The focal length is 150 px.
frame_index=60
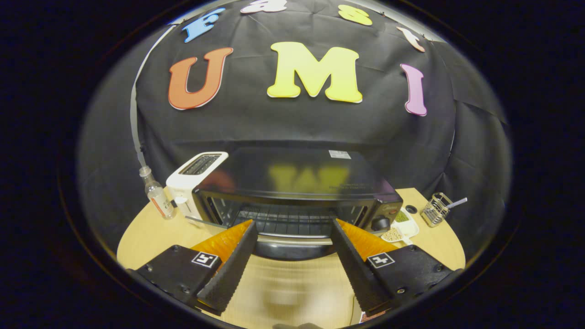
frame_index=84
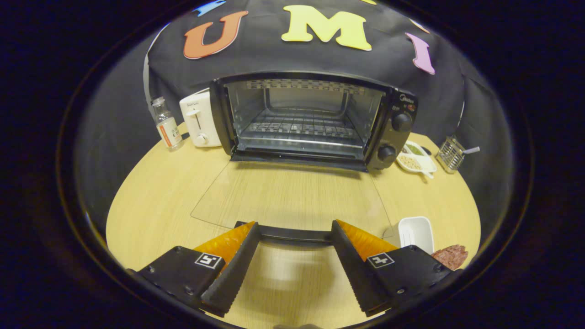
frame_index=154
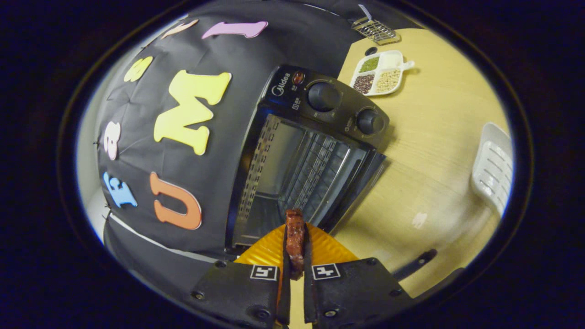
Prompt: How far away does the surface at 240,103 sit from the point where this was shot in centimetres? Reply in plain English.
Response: Looks like 44.7 cm.

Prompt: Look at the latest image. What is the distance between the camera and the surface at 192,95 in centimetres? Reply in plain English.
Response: Its depth is about 39.5 cm.

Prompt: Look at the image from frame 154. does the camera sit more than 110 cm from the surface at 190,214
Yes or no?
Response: No.

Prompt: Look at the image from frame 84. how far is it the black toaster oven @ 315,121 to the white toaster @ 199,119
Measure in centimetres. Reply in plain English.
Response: About 28.5 cm apart.

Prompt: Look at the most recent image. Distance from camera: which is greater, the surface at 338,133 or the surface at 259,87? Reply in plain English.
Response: The surface at 259,87 sits farther back.

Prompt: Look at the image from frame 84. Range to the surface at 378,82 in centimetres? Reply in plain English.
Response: It's 15.8 cm away.

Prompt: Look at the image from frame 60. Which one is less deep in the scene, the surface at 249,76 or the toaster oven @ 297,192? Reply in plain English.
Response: the toaster oven @ 297,192

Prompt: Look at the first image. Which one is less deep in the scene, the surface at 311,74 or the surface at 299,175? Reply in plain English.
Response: I'd say the surface at 299,175.

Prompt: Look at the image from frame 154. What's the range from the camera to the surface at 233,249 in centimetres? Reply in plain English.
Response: Maybe 20.7 cm.

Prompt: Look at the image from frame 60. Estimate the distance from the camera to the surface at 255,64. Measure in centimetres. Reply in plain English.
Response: Somewhere near 39.5 cm.

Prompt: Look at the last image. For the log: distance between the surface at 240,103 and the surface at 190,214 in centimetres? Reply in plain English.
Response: Best guess: 58.4 cm.

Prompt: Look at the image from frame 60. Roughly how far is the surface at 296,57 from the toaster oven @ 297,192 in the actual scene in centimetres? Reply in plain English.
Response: Estimated: 54.6 cm.

